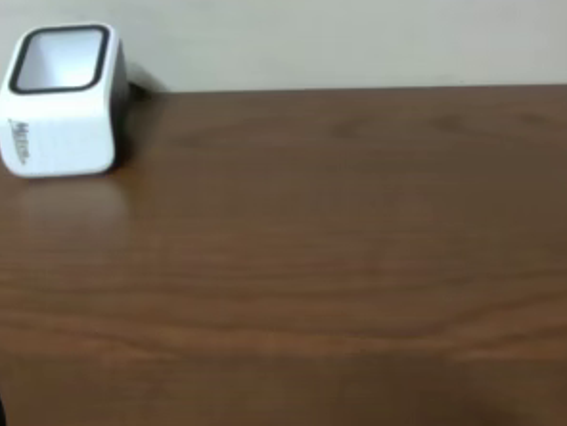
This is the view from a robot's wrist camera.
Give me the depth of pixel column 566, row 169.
The distance from the camera to pixel column 566, row 169 is 46.3 cm.
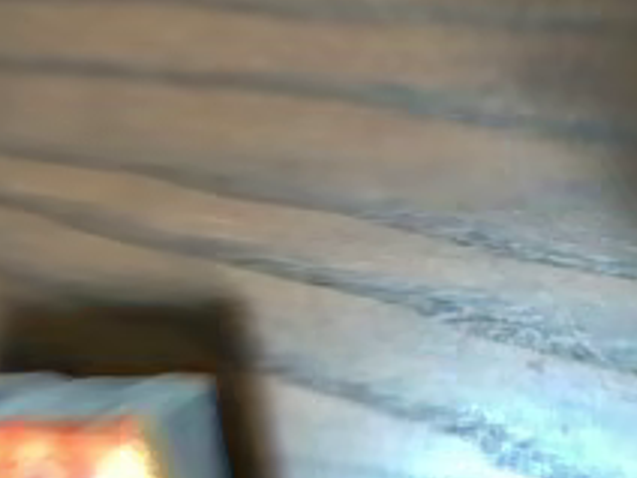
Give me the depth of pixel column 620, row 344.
The distance from the camera to pixel column 620, row 344 is 13.9 cm.
